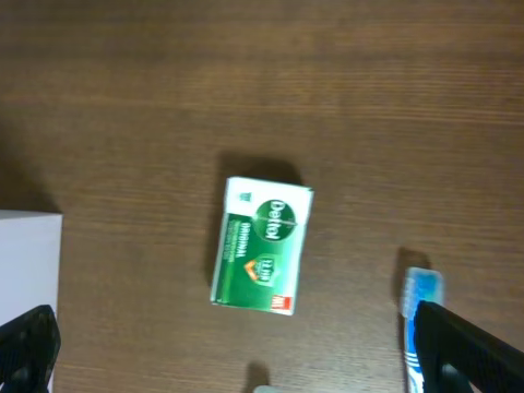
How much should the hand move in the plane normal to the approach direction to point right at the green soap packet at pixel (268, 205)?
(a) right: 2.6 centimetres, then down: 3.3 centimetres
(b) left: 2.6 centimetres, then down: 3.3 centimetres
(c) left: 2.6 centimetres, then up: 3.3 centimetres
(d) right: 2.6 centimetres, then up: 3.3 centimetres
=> (a) right: 2.6 centimetres, then down: 3.3 centimetres
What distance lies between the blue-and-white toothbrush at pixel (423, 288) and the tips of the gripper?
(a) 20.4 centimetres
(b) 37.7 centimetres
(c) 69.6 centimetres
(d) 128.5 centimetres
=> (a) 20.4 centimetres
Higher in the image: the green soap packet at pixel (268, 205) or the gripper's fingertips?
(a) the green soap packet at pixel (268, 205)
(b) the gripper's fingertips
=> (a) the green soap packet at pixel (268, 205)
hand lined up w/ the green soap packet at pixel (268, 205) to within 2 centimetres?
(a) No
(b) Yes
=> (a) No
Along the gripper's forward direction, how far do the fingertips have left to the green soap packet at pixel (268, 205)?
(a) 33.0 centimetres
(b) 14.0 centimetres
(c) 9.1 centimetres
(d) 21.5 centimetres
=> (b) 14.0 centimetres
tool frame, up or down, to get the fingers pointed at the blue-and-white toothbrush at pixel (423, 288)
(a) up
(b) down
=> (b) down
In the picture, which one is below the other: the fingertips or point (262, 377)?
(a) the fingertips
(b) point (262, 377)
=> (b) point (262, 377)
